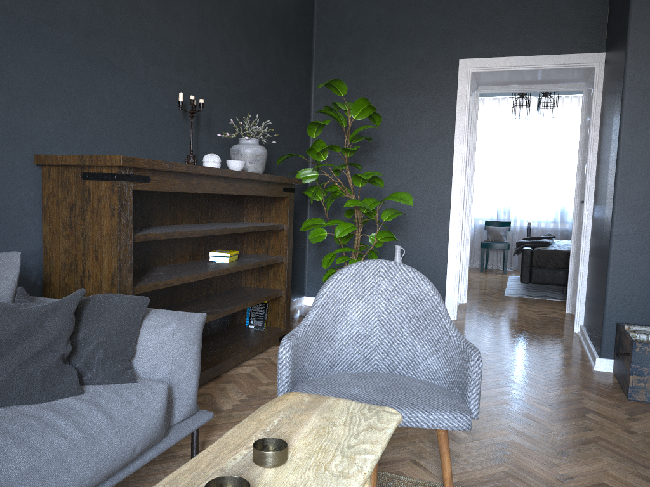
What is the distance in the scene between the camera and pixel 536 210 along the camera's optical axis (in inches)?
354

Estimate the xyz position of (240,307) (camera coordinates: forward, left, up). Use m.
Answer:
(3.41, 0.51, -0.33)

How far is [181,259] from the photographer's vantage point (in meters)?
3.40

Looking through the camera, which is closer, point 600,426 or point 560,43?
point 600,426

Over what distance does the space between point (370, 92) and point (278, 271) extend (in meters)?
2.08

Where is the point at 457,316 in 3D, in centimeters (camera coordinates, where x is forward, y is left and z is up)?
(522, -123, -59)

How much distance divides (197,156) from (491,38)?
9.18ft

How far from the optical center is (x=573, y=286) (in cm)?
553

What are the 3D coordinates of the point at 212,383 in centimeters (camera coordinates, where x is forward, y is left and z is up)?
(309, 61, -72)

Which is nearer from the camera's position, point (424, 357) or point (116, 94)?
point (424, 357)

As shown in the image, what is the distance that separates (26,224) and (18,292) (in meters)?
0.59

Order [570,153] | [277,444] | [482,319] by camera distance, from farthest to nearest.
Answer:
[570,153]
[482,319]
[277,444]

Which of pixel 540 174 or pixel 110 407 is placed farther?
pixel 540 174

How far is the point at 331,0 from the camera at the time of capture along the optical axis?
521 centimetres

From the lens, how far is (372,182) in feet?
14.3

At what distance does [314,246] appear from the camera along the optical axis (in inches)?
214

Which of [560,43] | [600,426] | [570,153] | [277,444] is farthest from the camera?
[570,153]

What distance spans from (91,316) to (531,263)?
5581 millimetres

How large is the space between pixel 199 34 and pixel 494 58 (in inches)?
100

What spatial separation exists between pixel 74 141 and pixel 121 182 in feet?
1.66

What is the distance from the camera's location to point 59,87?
2.49 meters

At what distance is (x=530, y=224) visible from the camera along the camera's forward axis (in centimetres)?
926

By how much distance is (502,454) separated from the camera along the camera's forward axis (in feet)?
7.65
